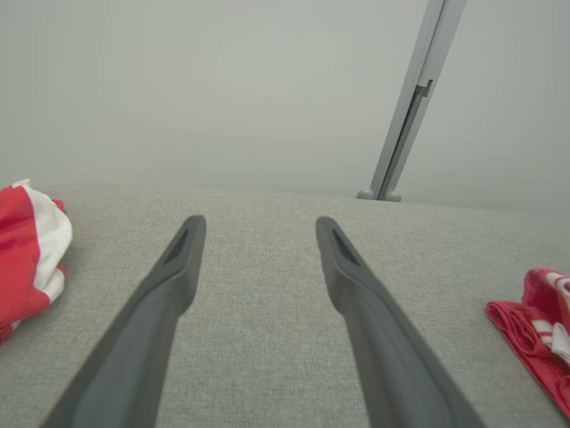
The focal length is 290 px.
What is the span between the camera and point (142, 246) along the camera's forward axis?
0.890ft

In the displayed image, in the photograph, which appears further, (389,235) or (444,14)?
(444,14)

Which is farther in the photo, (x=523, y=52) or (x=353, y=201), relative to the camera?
(x=523, y=52)

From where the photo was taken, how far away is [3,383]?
0.522 feet

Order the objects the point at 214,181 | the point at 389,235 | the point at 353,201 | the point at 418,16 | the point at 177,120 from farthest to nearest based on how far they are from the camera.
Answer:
the point at 214,181 > the point at 177,120 > the point at 418,16 > the point at 353,201 > the point at 389,235

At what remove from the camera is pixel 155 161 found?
672 mm

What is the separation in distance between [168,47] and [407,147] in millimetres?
551

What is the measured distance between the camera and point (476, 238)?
355 millimetres

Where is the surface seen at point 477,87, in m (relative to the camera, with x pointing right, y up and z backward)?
(0.402, 0.264, -0.609)

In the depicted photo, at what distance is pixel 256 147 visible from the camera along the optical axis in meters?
0.66

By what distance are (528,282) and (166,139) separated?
0.66 meters

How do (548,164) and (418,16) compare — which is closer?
(418,16)

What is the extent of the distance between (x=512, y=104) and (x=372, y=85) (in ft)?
1.02

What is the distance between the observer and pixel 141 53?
54.6 centimetres

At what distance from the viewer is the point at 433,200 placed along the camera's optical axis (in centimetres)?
76.0

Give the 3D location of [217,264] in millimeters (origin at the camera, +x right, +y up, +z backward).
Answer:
(-61, -45, -262)

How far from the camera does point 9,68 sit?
542 millimetres

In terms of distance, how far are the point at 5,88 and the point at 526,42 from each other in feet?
3.54

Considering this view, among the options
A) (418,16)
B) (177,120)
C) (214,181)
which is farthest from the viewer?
(214,181)

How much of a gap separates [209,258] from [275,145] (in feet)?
1.45

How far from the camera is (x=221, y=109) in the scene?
0.61 meters

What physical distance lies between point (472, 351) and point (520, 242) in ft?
0.69

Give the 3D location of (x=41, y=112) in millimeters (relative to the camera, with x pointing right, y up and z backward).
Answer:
(-539, 225, -596)
